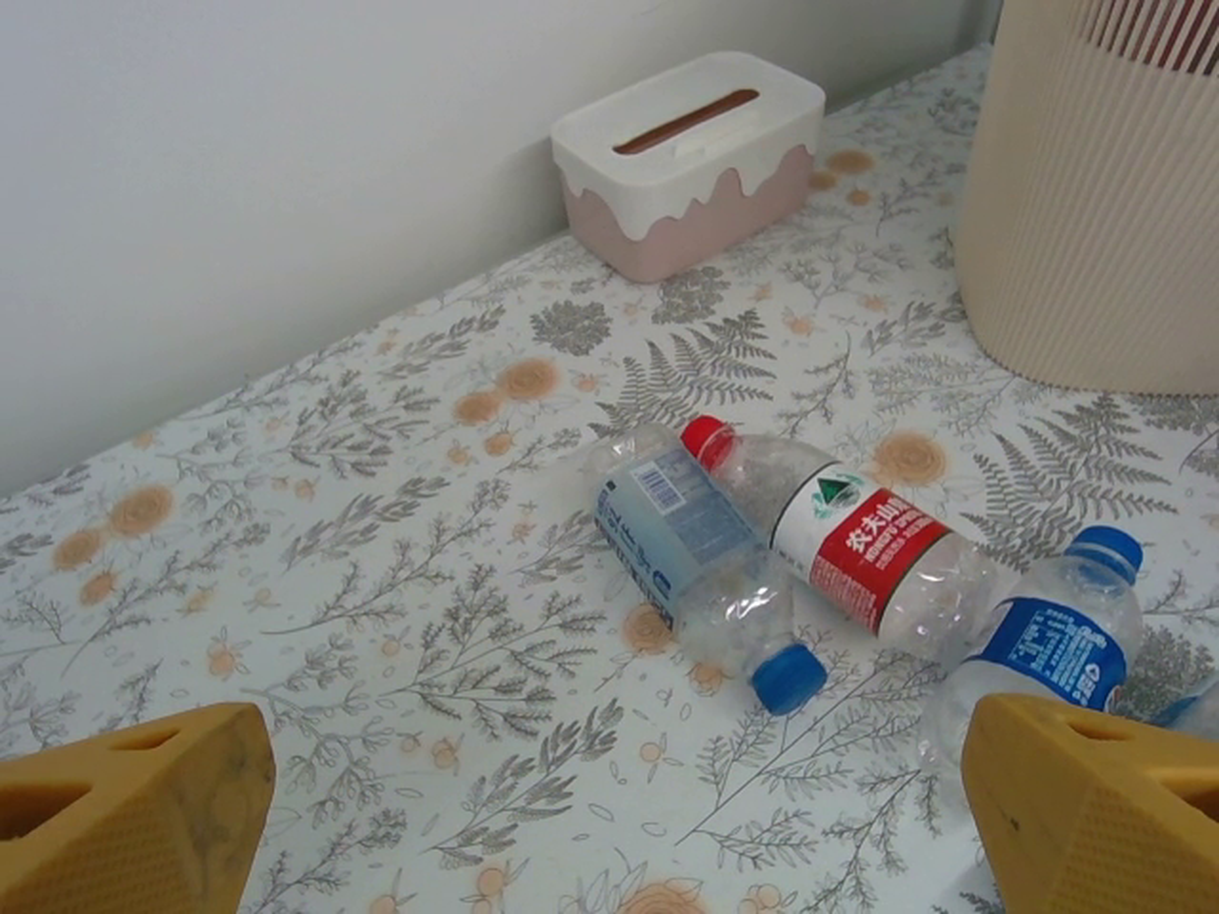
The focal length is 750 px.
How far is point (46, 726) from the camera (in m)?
0.393
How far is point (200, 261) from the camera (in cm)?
51.9
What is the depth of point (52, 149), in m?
0.435
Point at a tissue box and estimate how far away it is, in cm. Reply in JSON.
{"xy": [688, 160], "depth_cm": 51.5}
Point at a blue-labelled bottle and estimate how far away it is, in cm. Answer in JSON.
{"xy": [1063, 636], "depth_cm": 31.3}
